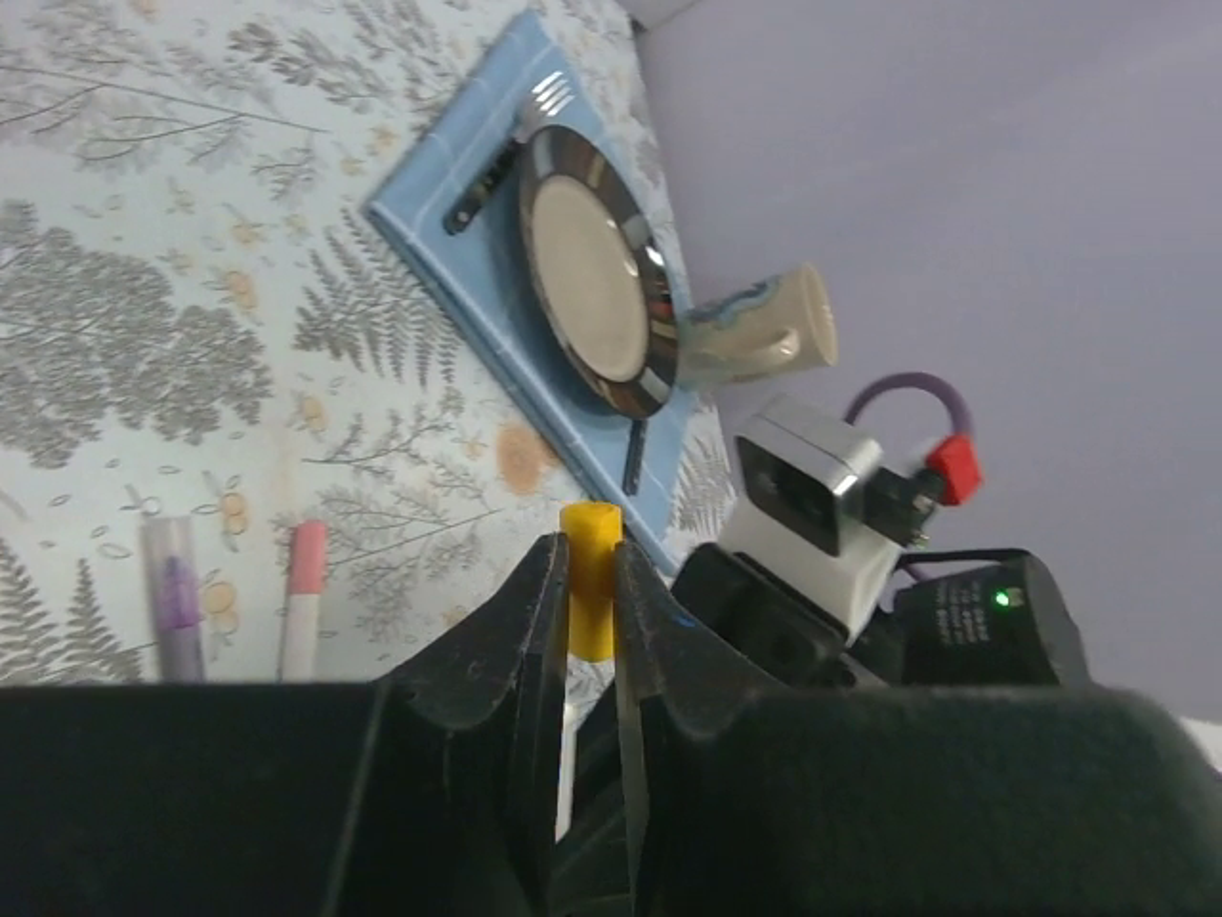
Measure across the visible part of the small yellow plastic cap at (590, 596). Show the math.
Physical size ≈ 3.2 cm
Opposite edges: (590, 503), (590, 660)
Size in pixels = 660 - 503 = 157 px
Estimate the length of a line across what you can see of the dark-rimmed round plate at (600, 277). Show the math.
Physical size ≈ 21.8 cm
Opposite edges: (538, 132), (657, 410)
Size in pixels = √((657 - 538)² + (410 - 132)²) = 302 px
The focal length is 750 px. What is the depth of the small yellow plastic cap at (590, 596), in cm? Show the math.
Depth = focal length · physical size / size in pixels = 750 · 3.2 / 157 = 15.3 cm
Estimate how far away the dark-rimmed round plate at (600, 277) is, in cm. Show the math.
Depth = focal length · physical size / size in pixels = 750 · 21.8 / 302 = 54.1 cm
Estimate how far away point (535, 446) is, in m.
0.483
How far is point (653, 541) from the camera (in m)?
0.558
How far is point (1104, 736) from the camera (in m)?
0.032
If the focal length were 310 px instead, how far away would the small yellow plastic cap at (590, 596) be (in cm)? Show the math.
Depth = focal length · physical size / size in pixels = 310 · 3.2 / 157 = 6.3 cm
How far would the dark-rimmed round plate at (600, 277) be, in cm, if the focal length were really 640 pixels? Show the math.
Depth = focal length · physical size / size in pixels = 640 · 21.8 / 302 = 46.2 cm
